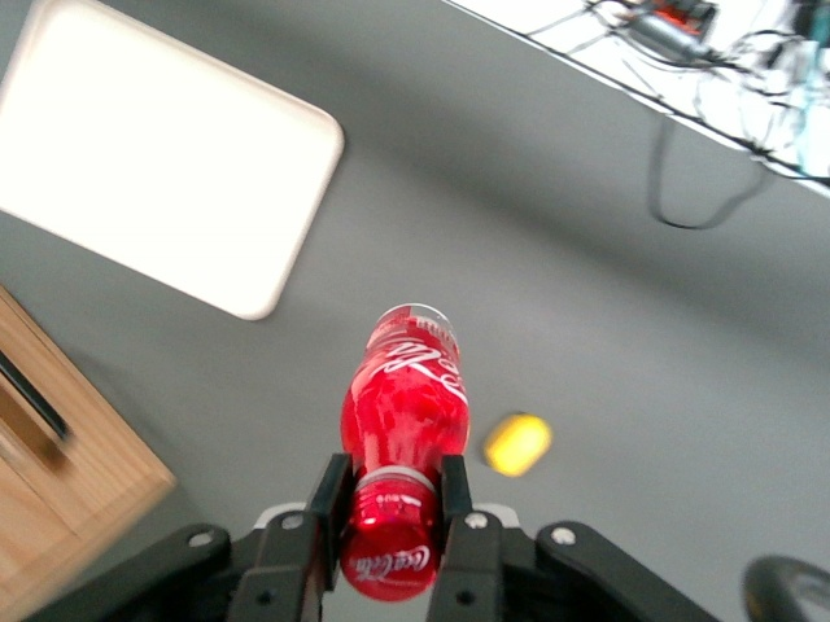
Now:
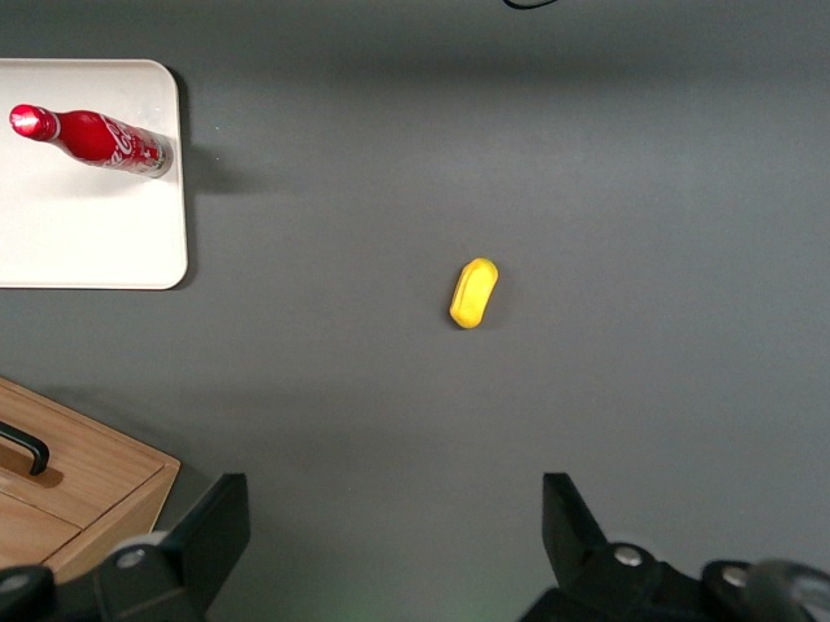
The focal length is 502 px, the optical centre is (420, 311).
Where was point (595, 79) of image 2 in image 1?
[695, 310]
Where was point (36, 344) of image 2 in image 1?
[88, 309]
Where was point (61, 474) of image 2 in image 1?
[68, 462]
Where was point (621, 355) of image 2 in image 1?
hidden
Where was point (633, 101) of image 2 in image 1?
[716, 342]
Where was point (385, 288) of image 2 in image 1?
hidden
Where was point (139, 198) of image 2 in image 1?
[254, 225]
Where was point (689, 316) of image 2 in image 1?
[681, 539]
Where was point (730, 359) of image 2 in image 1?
[699, 590]
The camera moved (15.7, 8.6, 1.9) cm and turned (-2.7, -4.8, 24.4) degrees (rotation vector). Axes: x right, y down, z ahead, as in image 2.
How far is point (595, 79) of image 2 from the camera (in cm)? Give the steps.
Same point in image 1: (695, 310)
Lens distortion: small
Without the rotation = (695, 310) rotated by (2.7, 4.8, -24.4) degrees = (721, 157)
Disparity in x = 721 - 595 = 126 px
Pixels from centre = 721 - 420 = 301 px
Depth = (focal length * move right - pixels from centre * move ahead) / disparity = (502 * 15.7 - 301 * 1.9) / 126 = (7881.4 - 571.9) / 126 = 7309.5 / 126 = 58.0 cm
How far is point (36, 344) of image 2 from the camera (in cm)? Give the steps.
Same point in image 1: (88, 309)
Lens distortion: small
Without the rotation = (88, 309) rotated by (2.7, 4.8, -24.4) degrees = (168, 408)
Disparity in x = 168 - 36 = 132 px
Pixels from centre = 168 - 420 = -252 px
Depth = (focal length * move right - pixels from centre * move ahead) / disparity = (502 * 15.7 - (-252) * 1.9) / 132 = (7881.4 - (-478.8)) / 132 = 8360.2 / 132 = 63.3 cm
